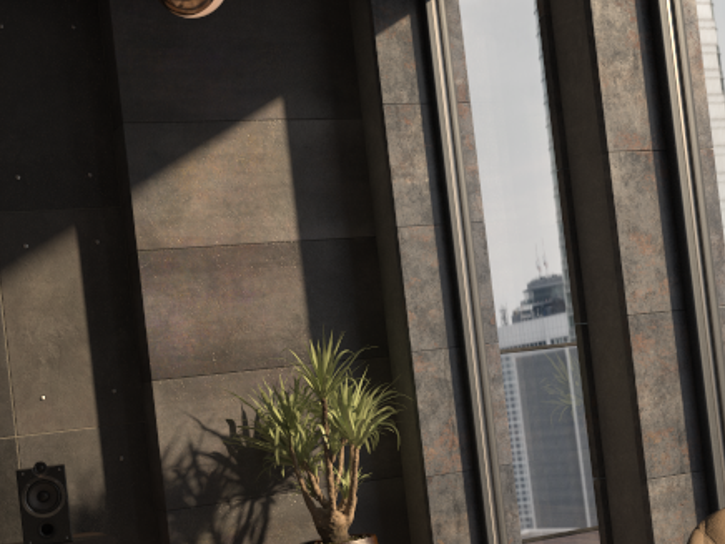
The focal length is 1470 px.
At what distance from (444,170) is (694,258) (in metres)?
2.03

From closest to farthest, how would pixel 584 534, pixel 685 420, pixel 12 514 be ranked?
pixel 685 420 → pixel 584 534 → pixel 12 514

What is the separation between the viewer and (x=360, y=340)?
23.9 feet

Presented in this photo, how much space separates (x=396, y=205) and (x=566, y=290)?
1171mm

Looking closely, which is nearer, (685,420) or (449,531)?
(685,420)

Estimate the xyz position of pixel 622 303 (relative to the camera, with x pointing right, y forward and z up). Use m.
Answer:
(0.95, 5.30, -0.11)

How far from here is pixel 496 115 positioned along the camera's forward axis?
22.0 feet

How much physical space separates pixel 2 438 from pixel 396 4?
2.74 metres

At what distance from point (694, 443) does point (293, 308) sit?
247 centimetres

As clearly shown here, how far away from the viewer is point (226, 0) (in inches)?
285

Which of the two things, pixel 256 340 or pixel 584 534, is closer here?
pixel 584 534

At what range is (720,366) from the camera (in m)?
5.26

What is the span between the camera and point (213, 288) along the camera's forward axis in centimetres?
704

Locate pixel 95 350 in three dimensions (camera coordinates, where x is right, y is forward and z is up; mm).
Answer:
(-1230, 6996, -368)

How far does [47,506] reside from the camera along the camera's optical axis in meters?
6.36

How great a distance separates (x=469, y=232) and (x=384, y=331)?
0.71m

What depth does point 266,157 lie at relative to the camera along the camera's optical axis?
23.7ft

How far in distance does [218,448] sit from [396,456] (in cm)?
91

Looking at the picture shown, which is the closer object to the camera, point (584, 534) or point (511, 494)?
point (584, 534)

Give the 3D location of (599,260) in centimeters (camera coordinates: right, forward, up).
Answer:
(89, 548, 5)

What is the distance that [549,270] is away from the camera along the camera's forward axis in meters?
6.36

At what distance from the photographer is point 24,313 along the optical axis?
6.90m

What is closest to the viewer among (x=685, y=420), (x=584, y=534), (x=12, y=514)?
(x=685, y=420)
